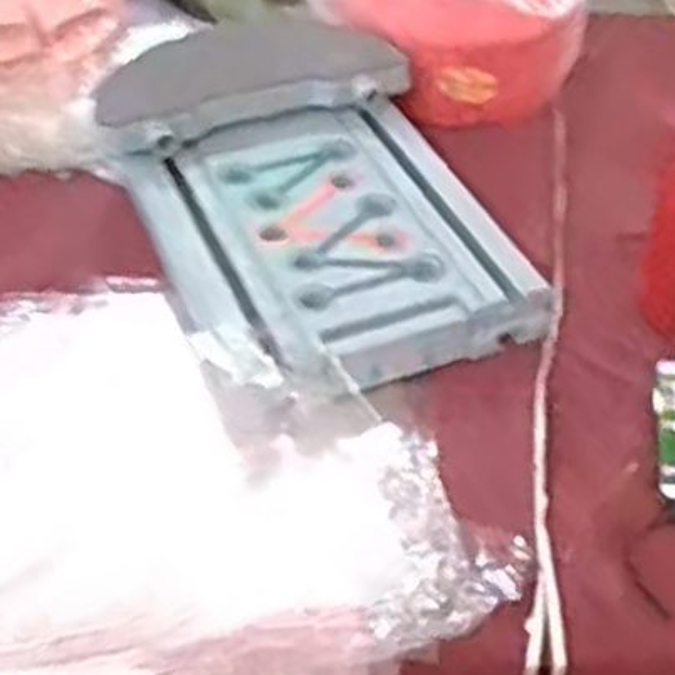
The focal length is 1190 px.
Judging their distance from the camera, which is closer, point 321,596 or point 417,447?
point 321,596

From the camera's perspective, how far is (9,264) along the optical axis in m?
1.190

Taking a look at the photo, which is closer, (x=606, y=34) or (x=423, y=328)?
(x=423, y=328)

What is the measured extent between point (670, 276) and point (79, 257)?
1.931ft

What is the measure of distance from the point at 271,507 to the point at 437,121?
0.600m

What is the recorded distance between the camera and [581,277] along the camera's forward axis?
1184 millimetres

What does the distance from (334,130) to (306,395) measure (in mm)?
361

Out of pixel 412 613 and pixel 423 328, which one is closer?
pixel 412 613

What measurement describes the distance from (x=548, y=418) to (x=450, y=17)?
1.720 ft

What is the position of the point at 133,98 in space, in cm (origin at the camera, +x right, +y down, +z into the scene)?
(-21.8, -25.7, 128.9)

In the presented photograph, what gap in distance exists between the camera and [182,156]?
1.253m

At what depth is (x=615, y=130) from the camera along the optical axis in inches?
58.69

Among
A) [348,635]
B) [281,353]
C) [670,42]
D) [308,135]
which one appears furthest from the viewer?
[670,42]

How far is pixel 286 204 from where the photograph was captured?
1.217 metres

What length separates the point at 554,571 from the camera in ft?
3.013

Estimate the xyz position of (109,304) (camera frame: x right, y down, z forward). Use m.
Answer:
(-0.220, -0.032, 1.176)

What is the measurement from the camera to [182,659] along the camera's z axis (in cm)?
88.6

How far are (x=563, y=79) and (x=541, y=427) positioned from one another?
23.57 inches

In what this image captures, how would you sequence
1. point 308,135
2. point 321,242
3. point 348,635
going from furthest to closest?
point 308,135 → point 321,242 → point 348,635

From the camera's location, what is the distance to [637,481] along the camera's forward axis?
3.336ft

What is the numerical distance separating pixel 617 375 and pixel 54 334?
52.8cm

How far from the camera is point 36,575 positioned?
0.897 metres

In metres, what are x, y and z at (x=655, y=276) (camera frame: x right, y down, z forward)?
(0.313, -0.060, 1.154)
